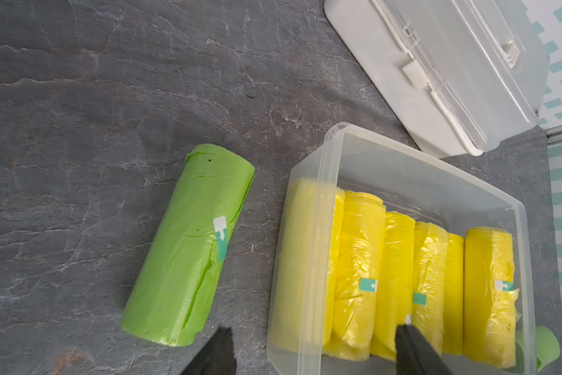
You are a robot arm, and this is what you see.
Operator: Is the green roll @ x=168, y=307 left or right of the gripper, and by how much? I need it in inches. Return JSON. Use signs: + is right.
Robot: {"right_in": -3.5}
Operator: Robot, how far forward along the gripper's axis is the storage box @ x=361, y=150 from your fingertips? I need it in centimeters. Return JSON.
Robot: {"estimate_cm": 16.5}
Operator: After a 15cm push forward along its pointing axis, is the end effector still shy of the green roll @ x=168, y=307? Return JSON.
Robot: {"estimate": false}
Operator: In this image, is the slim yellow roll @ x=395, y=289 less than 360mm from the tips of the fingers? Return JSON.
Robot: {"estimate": true}
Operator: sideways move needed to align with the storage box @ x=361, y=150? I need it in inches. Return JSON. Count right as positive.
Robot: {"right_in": 1.7}
